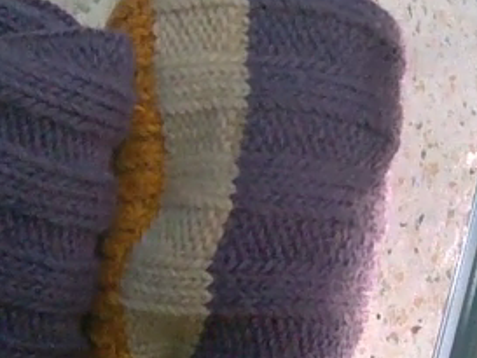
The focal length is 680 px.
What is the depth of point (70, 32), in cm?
7.9
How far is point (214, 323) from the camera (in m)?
0.076
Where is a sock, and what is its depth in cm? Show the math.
Location: (259, 147)
Edge pixels: (117, 212), (380, 228)
Apparent size = √((380 − 117)² + (228 − 212)²) = 263 px
Physical size ≈ 3.1 cm
Depth = focal length × physical size / apparent size = 680 × 3.1 / 263 = 8.0 cm
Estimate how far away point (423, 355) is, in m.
0.172
